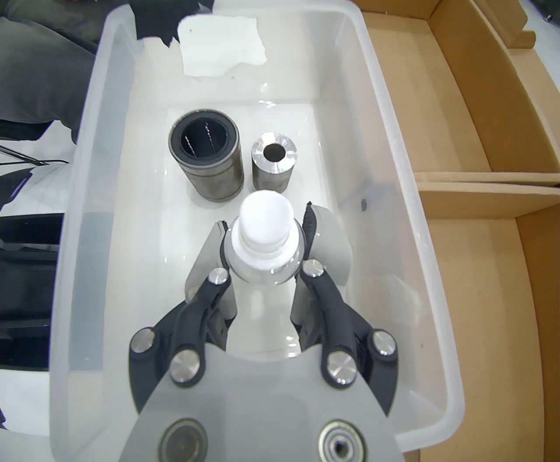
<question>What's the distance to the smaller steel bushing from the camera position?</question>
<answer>6.8 inches, roughly.</answer>
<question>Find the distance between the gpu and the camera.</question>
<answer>This photo doesn't show any gpu.</answer>
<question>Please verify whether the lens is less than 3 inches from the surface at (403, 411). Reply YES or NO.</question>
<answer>NO</answer>
